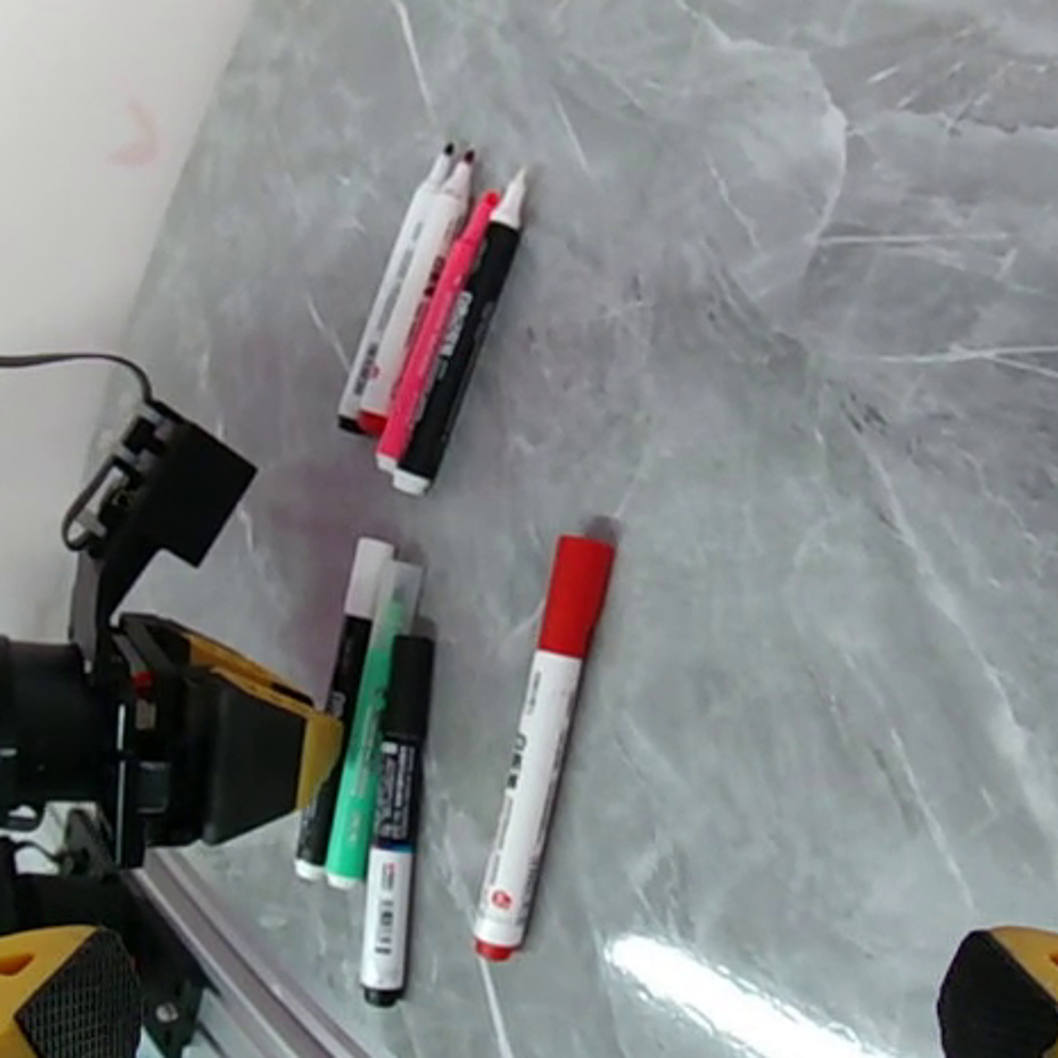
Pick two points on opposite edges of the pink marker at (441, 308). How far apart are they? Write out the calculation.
True span ≈ 12.2 cm
Opposite edges: (382, 468), (485, 193)
Span in pixels = √((485 − 382)² + (468 − 193)²) = 294 px
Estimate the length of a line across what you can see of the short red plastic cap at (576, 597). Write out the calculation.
True span ≈ 3.8 cm
Opposite edges: (565, 654), (588, 538)
Span in pixels = √((588 − 565)² + (654 − 538)²) = 118 px
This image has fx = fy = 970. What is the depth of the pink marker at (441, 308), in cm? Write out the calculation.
Distance from the camera = focal length × true span / span in pixels = 970 × 12.2 / 294 = 40.3 cm
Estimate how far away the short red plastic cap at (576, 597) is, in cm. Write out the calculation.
Distance from the camera = focal length × true span / span in pixels = 970 × 3.8 / 118 = 31.2 cm
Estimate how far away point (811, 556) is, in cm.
26.8
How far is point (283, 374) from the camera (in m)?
0.487
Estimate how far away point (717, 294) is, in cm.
30.8
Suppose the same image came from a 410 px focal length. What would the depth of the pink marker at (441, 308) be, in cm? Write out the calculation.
Distance from the camera = focal length × true span / span in pixels = 410 × 12.2 / 294 = 17.0 cm
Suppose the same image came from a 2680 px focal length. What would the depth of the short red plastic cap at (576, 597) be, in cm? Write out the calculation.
Distance from the camera = focal length × true span / span in pixels = 2680 × 3.8 / 118 = 86.3 cm
